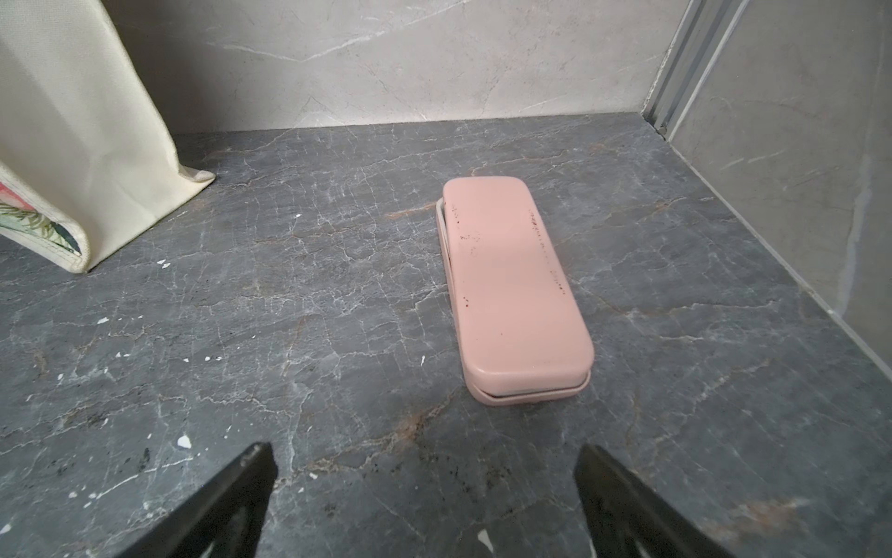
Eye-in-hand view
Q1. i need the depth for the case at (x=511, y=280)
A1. about 19.2cm

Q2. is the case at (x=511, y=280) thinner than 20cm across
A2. yes

